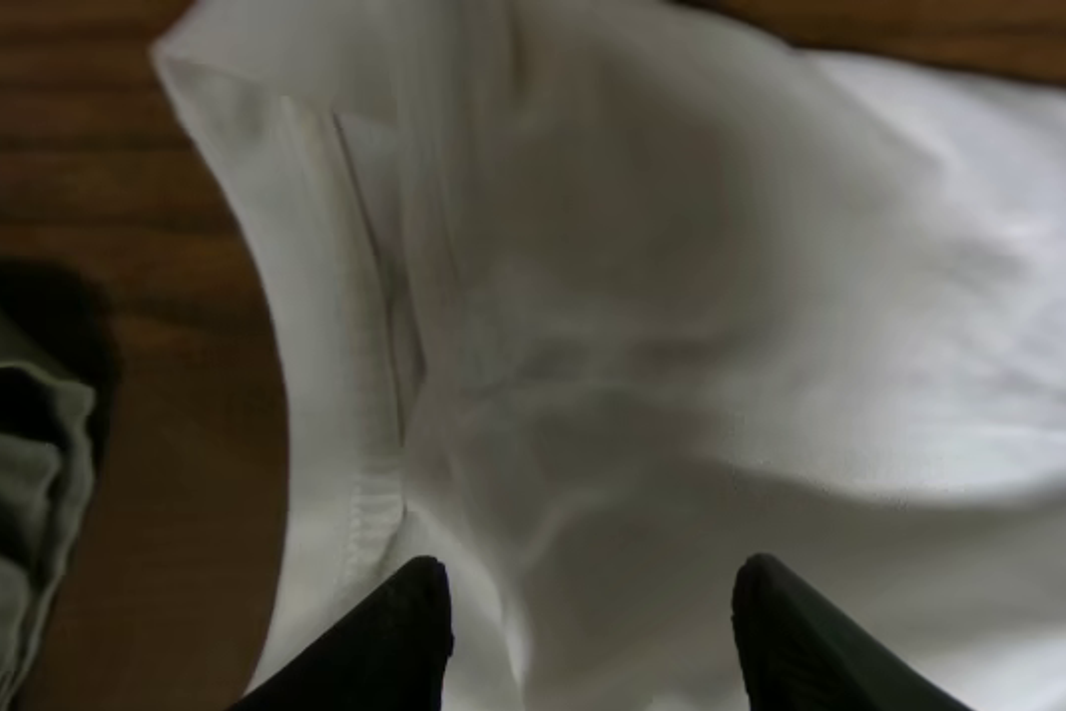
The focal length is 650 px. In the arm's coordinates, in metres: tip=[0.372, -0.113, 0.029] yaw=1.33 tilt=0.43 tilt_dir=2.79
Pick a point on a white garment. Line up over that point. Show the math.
White garment: at (733, 296)
Going straight down, the gripper lands at: (580, 523)
Gap right in the picture ≈ 0.031 m
Gap up in the picture ≈ 0.046 m
Picture right, in the arm's axes = (cos(yaw), sin(yaw)) = (cos(1.33), sin(1.33)) = (0.238, 0.971)
Picture up, in the arm's axes = (-sin(yaw), cos(yaw)) = (-0.971, 0.238)
Move = gap right * picture right + gap up * picture up = 0.031 * (0.238, 0.971) + 0.046 * (-0.971, 0.238) = (-0.037, 0.041) m
New position = tip + move = (0.372, -0.113) + (-0.037, 0.041) = (0.335, -0.072) m
Length of the move = sqrt((-0.037)^2 + 0.041^2) = 0.055 m
Lined up before moving (within 0.02 m)? 0.055 >= 0.02, so no
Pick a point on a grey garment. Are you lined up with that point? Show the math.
Grey garment: at (18, 402)
Going straight down, the gripper lands at: (580, 523)
Gap right in the picture ≈ -0.102 m
Gap up in the picture ≈ 0.024 m
Picture right, in the arm's axes = (cos(yaw), sin(yaw)) = (cos(1.33), sin(1.33)) = (0.238, 0.971)
Picture up, in the arm's axes = (-sin(yaw), cos(yaw)) = (-0.971, 0.238)
Move = gap right * picture right + gap up * picture up = -0.102 * (0.238, 0.971) + 0.024 * (-0.971, 0.238) = (-0.048, -0.093) m
New position = tip + move = (0.372, -0.113) + (-0.048, -0.093) = (0.324, -0.206) m
Length of the move = sqrt((-0.048)^2 + (-0.093)^2) = 0.105 m
Lined up (within 0.02 m)? 0.105 >= 0.02, so no
